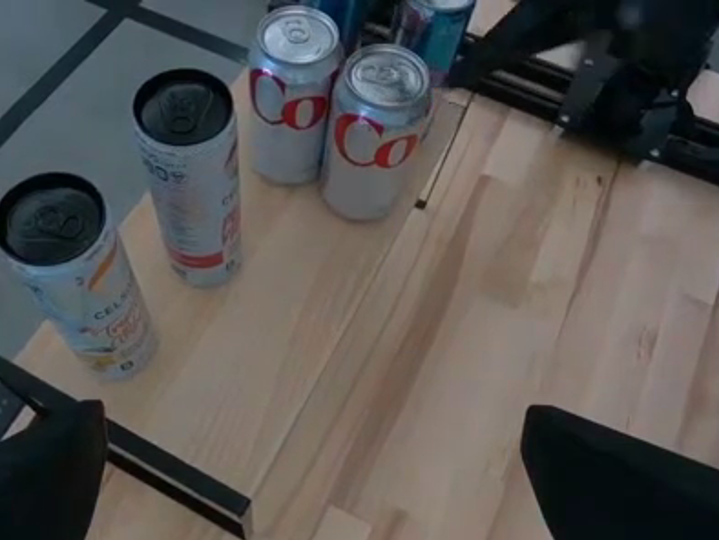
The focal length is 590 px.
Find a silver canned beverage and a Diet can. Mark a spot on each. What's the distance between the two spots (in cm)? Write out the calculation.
Silver canned beverage: pixel (296, 53), depth ≈ 37.9 cm
Diet can: pixel (380, 101), depth ≈ 36.9 cm
Gap across the image ≈ 6.3 cm
Depth gap = 37.9 − 36.9 = 1.0 cm
Straight-line distance = √(gap across the image² + depth gap²) = √(6.3² + 1.0²) = 6.4 cm
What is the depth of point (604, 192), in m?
0.678
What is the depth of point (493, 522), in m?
0.523
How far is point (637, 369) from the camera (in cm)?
58.8
